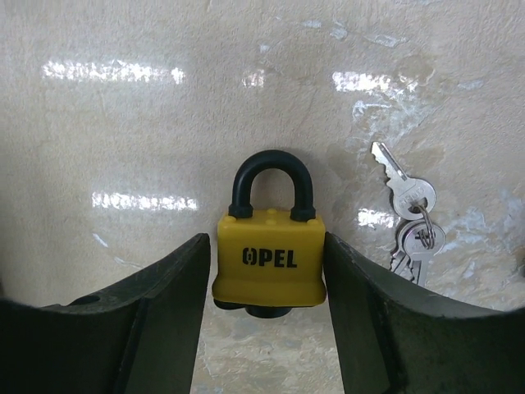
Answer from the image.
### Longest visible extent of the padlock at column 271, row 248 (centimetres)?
approx. 7.0 cm

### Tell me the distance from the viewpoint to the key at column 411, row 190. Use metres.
approx. 0.142 m

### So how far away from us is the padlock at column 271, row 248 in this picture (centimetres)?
approx. 12.8 cm

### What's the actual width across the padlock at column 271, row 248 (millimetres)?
approx. 42 mm

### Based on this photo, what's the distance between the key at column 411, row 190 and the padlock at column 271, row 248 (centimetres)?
approx. 6.8 cm

